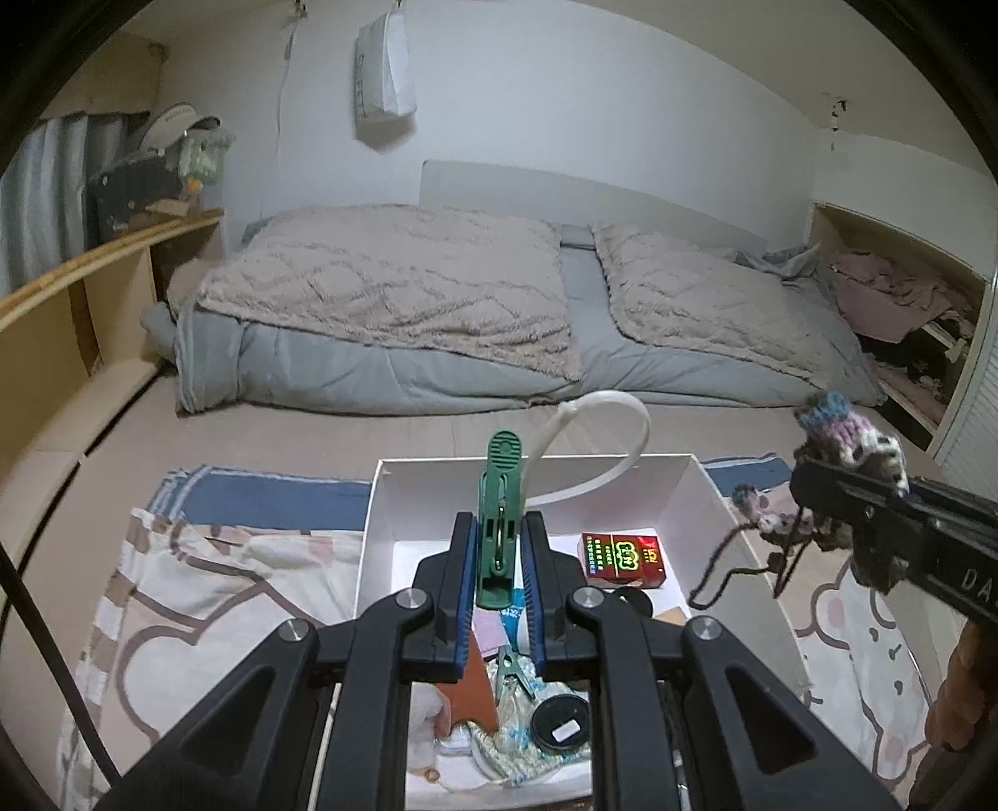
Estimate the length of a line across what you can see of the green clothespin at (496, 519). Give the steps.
True size ≈ 1.2 cm
Edges: (477, 519), (519, 520)
Apparent size = √((519 - 477)² + (520 - 519)²) = 42 px
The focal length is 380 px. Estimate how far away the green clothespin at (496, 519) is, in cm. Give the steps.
Distance = focal length · true size / apparent size = 380 · 1.2 / 42 = 10.9 cm
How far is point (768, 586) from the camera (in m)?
0.230
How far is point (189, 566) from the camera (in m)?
0.273
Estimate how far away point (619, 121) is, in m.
0.751
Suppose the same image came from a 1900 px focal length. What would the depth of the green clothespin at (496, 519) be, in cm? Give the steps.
Distance = focal length · true size / apparent size = 1900 · 1.2 / 42 = 54.3 cm
